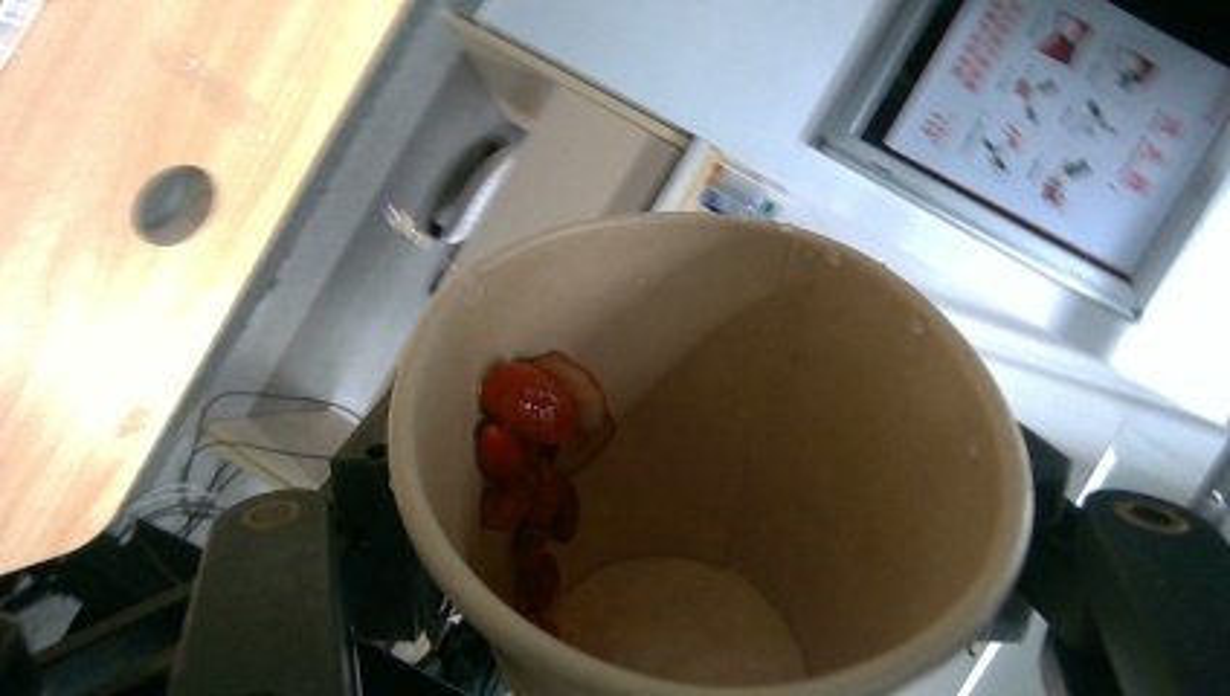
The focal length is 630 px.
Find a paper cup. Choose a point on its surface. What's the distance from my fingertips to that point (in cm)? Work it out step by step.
Where the fingertips would meet: pixel (663, 395), depth ≈ 11.2 cm
Paper cup: pixel (793, 555), depth ≈ 13.1 cm
Forward = object depth - fingertip depth = 13.1 - 11.2 = 1.9 cm
Right of the fingertips ≈ 2.9 cm
Down from the fingertips ≈ 3.5 cm
Total distance = √(forward² + right² + down²) = √(1.9² + 2.9² + 3.5²) = 4.9 cm
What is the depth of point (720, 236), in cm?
10.2
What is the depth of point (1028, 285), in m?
1.368
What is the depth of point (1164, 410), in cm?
144.2
